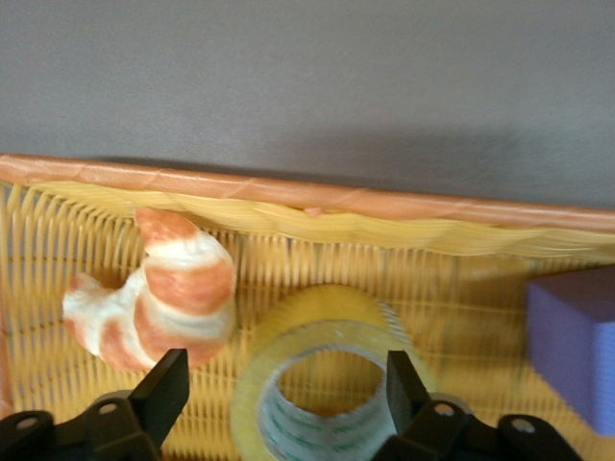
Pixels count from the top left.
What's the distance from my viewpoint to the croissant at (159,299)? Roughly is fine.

19 centimetres

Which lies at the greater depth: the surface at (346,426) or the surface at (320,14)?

the surface at (346,426)

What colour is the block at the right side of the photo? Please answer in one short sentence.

The block is purple.

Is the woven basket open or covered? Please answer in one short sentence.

The woven basket is open.

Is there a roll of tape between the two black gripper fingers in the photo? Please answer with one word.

Yes

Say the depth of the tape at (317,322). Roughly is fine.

19 centimetres

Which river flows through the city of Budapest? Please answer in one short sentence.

The Danube flows through Budapest.

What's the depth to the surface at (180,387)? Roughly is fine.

14 centimetres

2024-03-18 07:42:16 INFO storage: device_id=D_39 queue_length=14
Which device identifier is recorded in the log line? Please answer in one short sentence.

The recorded device identifier is D_39.

